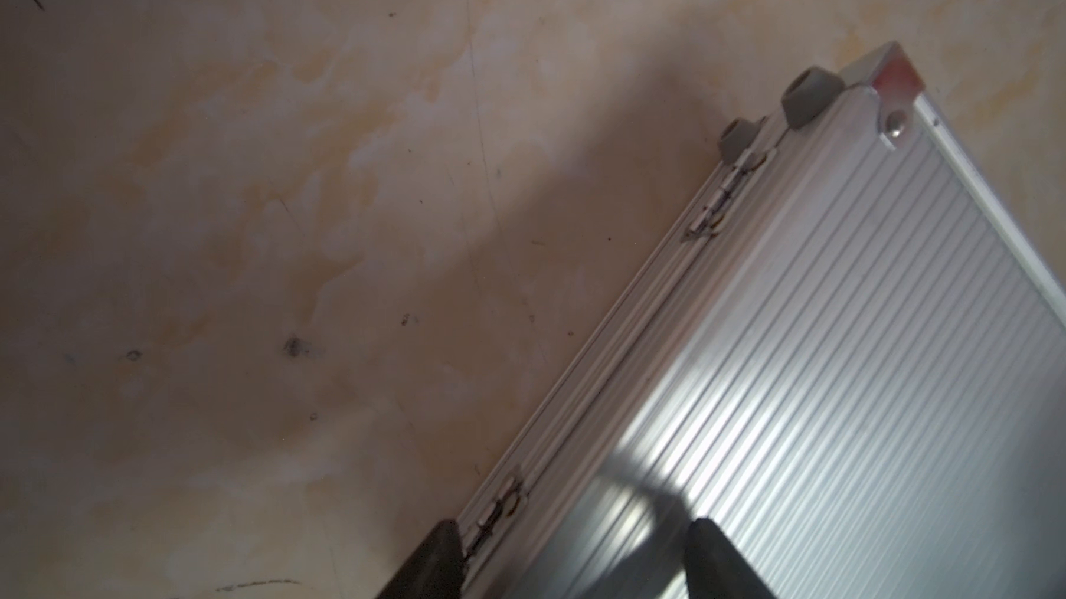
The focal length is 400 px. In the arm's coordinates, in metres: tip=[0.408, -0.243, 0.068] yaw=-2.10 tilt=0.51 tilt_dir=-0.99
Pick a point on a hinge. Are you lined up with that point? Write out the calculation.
Hinge: pixel (500, 510)
Going straight down, the gripper lands at: (567, 541)
Gap right in the picture ~ -0.015 m
Gap up in the picture ~ 0.004 m
Picture right, in the arm's axes = (cos(yaw), sin(yaw)) = (cos(-2.10), sin(-2.10)) = (-0.505, -0.863)
Picture up, in the arm's axes = (-sin(yaw), cos(yaw)) = (0.863, -0.505)
Move = gap right * picture right + gap up * picture up = -0.015 * (-0.505, -0.863) + 0.004 * (0.863, -0.505) = (0.011, 0.011) m
Goal = tip + move = (0.408, -0.243) + (0.011, 0.011) = (0.419, -0.232) m
Length of the move = sqrt(0.011**2 + 0.011**2) = 0.016 m
Lined up (within 0.02 m)? 0.016 < 0.02, so yes
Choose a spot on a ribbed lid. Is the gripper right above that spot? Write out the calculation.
Ribbed lid: pixel (859, 366)
Going straight down, the gripper lands at: (567, 541)
Gap right in the picture ~ 0.076 m
Gap up in the picture ~ 0.039 m
Picture right, in the arm's axes = (cos(yaw), sin(yaw)) = (cos(-2.10), sin(-2.10)) = (-0.505, -0.863)
Picture up, in the arm's axes = (-sin(yaw), cos(yaw)) = (0.863, -0.505)
Move = gap right * picture right + gap up * picture up = 0.076 * (-0.505, -0.863) + 0.039 * (0.863, -0.505) = (-0.005, -0.085) m
Goal = tip + move = (0.408, -0.243) + (-0.005, -0.085) = (0.403, -0.328) m
Length of the move = sqrt((-0.005)**2 + (-0.085)**2) = 0.085 m
Lined up (within 0.02 m)? 0.085 >= 0.02, so no
